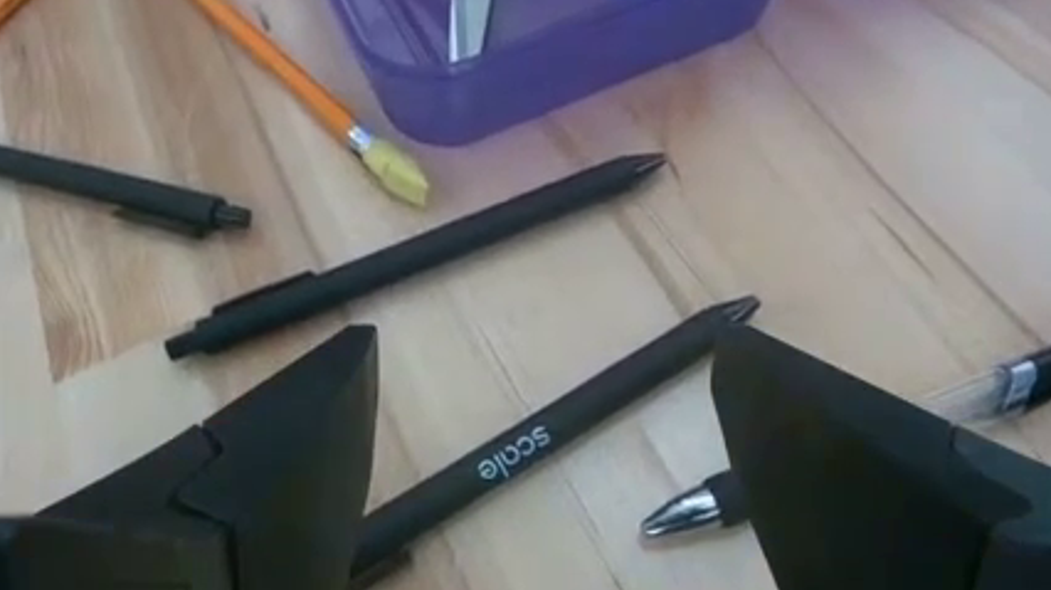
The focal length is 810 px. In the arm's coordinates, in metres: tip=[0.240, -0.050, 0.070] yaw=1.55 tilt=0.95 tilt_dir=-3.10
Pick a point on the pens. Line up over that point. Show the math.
Pens: pixel (529, 435)
Going straight down, the gripper lands at: (557, 516)
Error right in the picture ≈ -0.005 m
Error up in the picture ≈ 0.016 m
Picture right, in the arm's axes = (cos(yaw), sin(yaw)) = (cos(1.55), sin(1.55)) = (0.021, 1.000)
Picture up, in the arm's axes = (-sin(yaw), cos(yaw)) = (-1.000, 0.021)
Move = error right * picture right + error up * picture up = -0.005 * (0.021, 1.000) + 0.016 * (-1.000, 0.021) = (-0.016, -0.005) m
New position = tip + move = (0.240, -0.050) + (-0.016, -0.005) = (0.224, -0.055) m
Distance to move = sqrt((-0.016)^2 + (-0.005)^2) = 0.017 m
Lined up before the move (within 0.02 m)? 0.017 < 0.02, so yes
